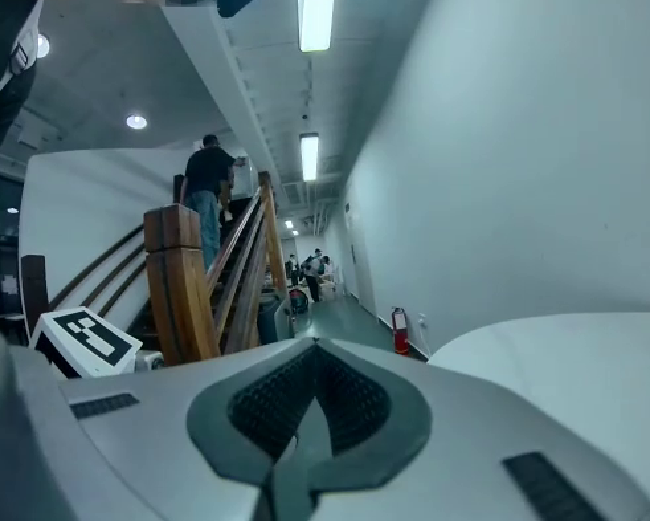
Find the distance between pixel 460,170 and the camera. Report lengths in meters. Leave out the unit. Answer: 0.79
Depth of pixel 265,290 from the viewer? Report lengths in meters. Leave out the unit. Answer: 2.10
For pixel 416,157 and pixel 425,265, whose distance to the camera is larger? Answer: pixel 425,265
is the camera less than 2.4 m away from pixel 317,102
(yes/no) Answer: Yes
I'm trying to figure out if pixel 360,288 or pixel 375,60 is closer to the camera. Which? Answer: pixel 375,60
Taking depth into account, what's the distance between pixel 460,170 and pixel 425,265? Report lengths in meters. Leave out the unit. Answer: 0.70
